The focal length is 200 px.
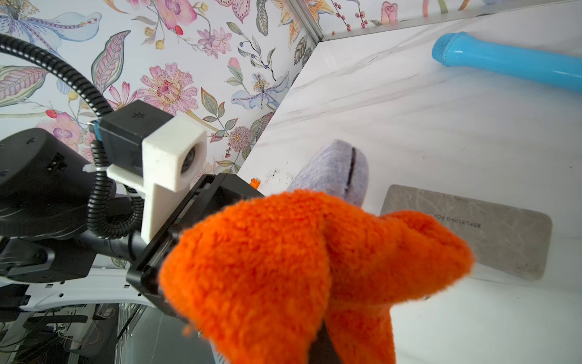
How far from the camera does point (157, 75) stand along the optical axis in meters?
0.565

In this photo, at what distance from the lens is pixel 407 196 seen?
0.990 feet

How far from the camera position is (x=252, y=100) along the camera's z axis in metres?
0.735

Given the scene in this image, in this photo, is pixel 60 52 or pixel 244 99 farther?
pixel 244 99

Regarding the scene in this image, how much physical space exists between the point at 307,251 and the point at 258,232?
16mm

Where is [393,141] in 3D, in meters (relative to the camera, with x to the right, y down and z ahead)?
(0.207, -0.059, 0.386)

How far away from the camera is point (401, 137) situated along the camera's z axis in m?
0.380

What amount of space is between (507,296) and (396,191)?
0.508 ft

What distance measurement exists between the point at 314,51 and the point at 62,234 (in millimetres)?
771

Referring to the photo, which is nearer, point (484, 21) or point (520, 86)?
point (520, 86)

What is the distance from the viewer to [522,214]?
222mm

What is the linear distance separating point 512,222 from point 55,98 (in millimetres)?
856

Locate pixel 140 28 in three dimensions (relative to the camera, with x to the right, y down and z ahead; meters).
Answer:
(-0.363, -0.345, 0.512)

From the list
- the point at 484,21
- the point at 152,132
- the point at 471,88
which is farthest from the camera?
the point at 484,21

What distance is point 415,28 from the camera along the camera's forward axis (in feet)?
1.526

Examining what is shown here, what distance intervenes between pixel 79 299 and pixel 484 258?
1.956ft

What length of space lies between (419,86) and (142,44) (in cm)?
66.4

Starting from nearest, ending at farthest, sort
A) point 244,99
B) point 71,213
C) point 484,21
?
point 71,213
point 484,21
point 244,99

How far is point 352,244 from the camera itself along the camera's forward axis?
68 millimetres

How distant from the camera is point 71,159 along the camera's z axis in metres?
0.152

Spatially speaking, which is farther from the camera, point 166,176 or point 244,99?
point 244,99

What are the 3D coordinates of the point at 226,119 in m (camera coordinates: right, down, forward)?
(-0.200, -0.180, 0.709)

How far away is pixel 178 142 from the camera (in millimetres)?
105
